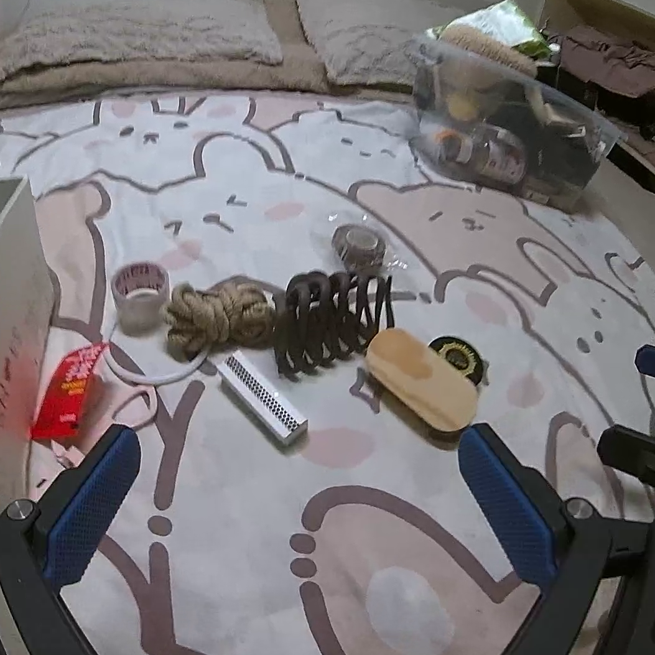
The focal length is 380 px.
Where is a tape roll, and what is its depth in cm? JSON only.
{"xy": [139, 296], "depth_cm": 26.7}
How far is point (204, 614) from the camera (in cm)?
14.8
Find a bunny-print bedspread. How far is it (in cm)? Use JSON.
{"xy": [425, 606], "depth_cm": 15.9}
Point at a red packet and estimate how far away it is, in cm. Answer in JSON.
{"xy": [70, 389], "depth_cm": 19.9}
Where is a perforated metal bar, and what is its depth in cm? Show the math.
Pixel: (263, 399)
Edge pixels: (222, 355), (299, 437)
Apparent size = √((299 − 222)² + (437 − 355)²) = 112 px
Actual size ≈ 7.1 cm
Distance = focal length × actual size ÷ apparent size = 380 × 7.1 ÷ 112 = 24.1 cm
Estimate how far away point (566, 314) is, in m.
0.352
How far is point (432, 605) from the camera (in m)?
0.159
